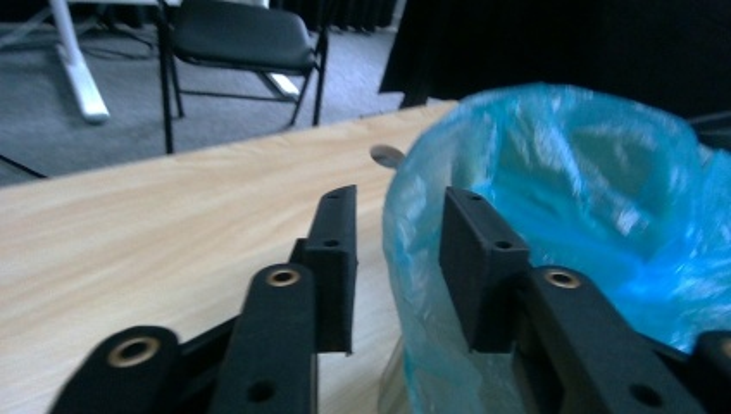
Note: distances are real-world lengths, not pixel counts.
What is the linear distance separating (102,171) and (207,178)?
9.2 centimetres

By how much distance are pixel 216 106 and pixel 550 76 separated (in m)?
1.261

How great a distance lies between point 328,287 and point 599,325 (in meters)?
0.048

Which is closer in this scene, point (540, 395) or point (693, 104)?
point (540, 395)

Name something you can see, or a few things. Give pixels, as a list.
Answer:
- blue film (552, 199)

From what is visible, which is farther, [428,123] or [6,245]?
[428,123]

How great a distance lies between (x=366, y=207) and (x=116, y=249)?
0.748 feet

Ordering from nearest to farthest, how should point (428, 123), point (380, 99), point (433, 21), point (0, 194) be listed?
point (0, 194) < point (428, 123) < point (433, 21) < point (380, 99)

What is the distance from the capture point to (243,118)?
149.9 centimetres

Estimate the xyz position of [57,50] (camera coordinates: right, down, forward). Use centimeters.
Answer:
(-122.3, -62.2, 147.6)

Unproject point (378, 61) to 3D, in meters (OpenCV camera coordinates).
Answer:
(0.077, -0.874, 2.235)

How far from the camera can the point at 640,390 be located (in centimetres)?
4.7

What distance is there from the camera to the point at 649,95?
108.5 cm

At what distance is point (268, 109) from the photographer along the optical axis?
158.2 centimetres

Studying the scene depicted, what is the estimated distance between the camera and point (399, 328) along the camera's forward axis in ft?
1.010

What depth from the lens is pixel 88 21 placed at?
158.3 cm

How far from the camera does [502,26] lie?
4.447 ft

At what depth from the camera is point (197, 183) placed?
1.200 ft
